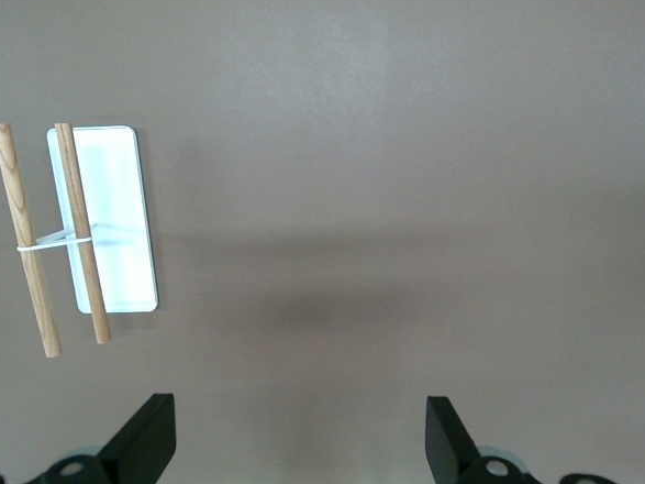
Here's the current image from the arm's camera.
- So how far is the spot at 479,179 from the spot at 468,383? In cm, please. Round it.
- The spot at 468,383 lies at a distance from the spot at 479,179 of about 29 centimeters.
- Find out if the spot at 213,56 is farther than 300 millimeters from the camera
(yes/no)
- yes
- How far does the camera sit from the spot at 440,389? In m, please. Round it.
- The spot at 440,389 has a depth from the camera of 0.60 meters.
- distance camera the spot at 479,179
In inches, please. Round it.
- The camera is separated from the spot at 479,179 by 21 inches.
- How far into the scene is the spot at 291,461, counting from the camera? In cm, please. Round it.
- Seen from the camera, the spot at 291,461 lies at a depth of 63 centimeters.
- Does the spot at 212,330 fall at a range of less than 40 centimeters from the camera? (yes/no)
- no
